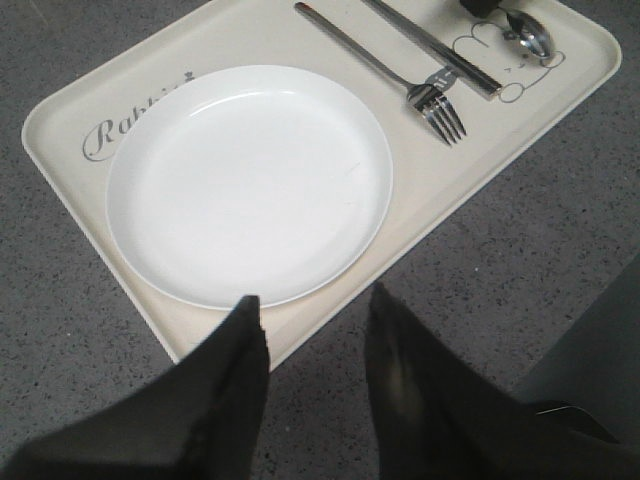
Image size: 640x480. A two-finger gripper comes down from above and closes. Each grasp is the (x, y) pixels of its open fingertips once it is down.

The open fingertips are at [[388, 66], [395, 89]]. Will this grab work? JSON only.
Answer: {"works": false, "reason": "slips"}

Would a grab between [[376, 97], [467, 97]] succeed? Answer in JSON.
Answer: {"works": true}

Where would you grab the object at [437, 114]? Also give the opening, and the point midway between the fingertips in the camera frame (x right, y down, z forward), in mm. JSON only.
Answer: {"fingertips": [[386, 115], [443, 87]], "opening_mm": 48, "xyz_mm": [68, -84, 356]}

